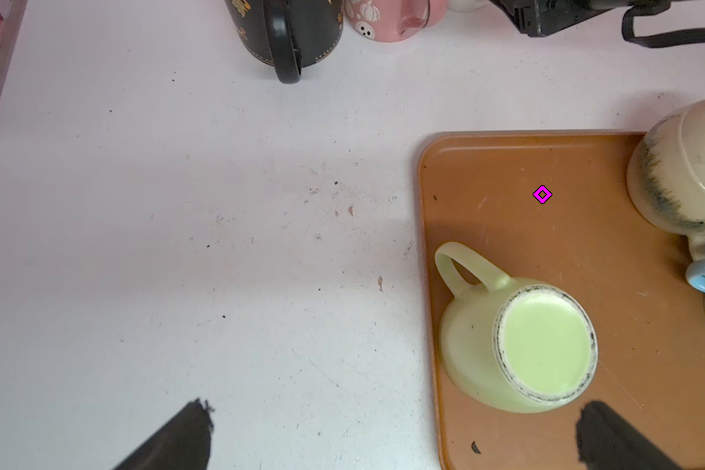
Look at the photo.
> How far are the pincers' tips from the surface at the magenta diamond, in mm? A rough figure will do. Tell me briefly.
About 288 mm from the surface at the magenta diamond.
